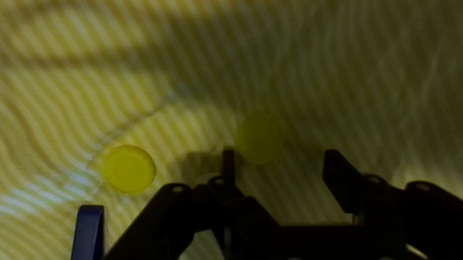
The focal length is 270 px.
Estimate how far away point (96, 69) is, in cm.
14.6
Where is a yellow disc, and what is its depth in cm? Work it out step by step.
Pixel: (127, 167)
Edges: (110, 150), (146, 186)
Size in the image = sqrt((146 - 110)**2 + (186 - 150)**2) = 51 px
Real size ~ 3.2 cm
Distance from the camera = focal length * real size / size in the image = 270 * 3.2 / 51 = 16.9 cm
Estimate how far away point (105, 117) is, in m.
0.154
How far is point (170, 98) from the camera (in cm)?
15.4
